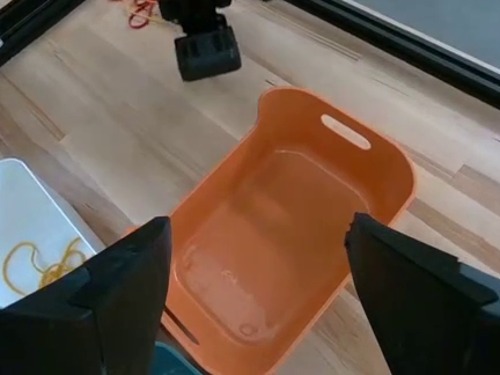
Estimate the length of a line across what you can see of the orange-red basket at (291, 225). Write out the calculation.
Real size ≈ 20.9 cm
Edges: (182, 345), (358, 120)
Apparent size = √((358 − 182)² + (345 − 120)²) = 286 px
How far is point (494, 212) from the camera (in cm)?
32.2
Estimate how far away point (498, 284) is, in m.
0.066
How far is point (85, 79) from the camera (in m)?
0.477
